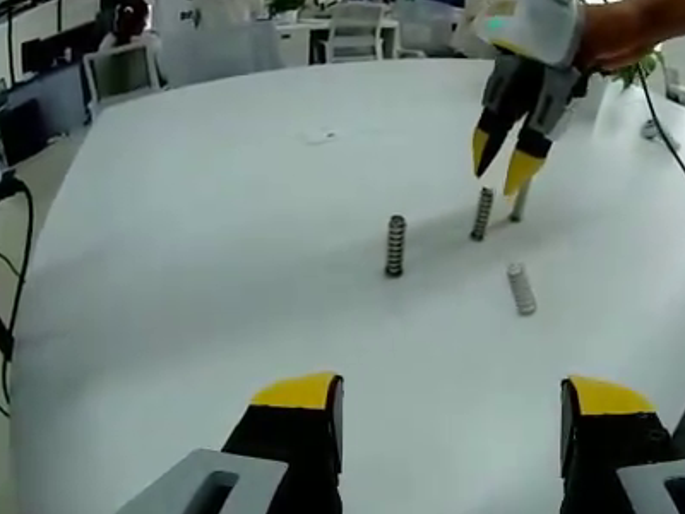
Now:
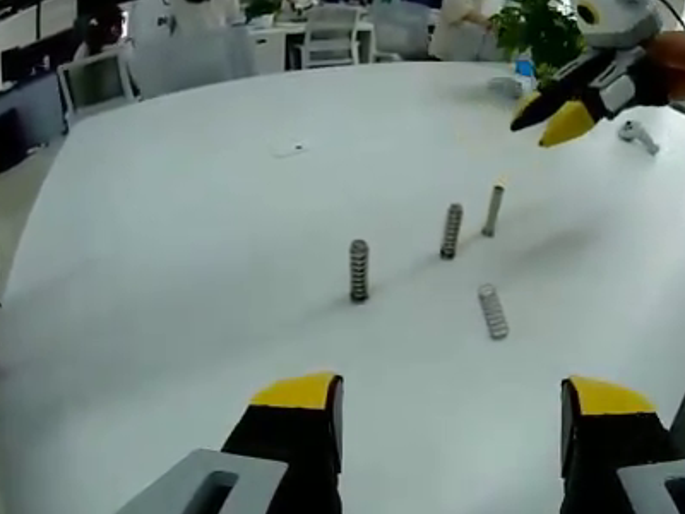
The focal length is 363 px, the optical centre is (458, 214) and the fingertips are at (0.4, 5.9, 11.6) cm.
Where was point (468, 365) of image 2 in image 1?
[487, 350]
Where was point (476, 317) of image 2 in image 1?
[505, 294]
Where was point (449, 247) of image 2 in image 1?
[479, 229]
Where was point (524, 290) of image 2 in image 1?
[551, 272]
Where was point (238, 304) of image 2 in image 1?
[272, 279]
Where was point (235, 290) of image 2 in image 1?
[268, 266]
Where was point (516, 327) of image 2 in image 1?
[543, 305]
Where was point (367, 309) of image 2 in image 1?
[401, 284]
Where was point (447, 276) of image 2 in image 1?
[477, 256]
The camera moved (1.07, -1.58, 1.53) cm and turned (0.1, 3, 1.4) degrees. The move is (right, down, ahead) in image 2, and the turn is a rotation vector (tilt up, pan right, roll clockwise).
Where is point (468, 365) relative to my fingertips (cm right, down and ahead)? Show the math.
In image 1: (487, 350)
Lens distortion: too large to triangulate
Depth by eye: about 25.7 cm
Right of the camera: about 0.8 cm
Down from the camera: about 11.4 cm
From the fingertips = (right, down, depth) - fingertips = (0.8, 11.4, 25.7) - (0.4, 5.9, 11.6) = (0.4, 5.5, 14.1) cm
Between the fingers? no
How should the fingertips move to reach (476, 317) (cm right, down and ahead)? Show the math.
In image 1: (505, 294)
Lens distortion: small
With the camera's turn undone = (505, 294) rotated by (-0.1, -3, -1.4) degrees = (488, 293)
Disparity in y = 293 - 317 = -24 px
Pixels from centre = 293 - 214 = 79 px
Depth = (focal length * move down - pixels from centre * move ahead) / disparity = (363 * (-1.58) - 79 * 1.53) / (-24) = (-573.54 - 120.87) / (-24) = -694.41 / (-24) = 28.9 cm
Right of the camera: about 1.5 cm
Down from the camera: about 8.5 cm
From the fingertips = (right, down, depth) - fingertips = (1.5, 8.5, 28.9) - (0.4, 5.9, 11.6) = (1.1, 2.6, 17.3) cm
Between the fingers? no
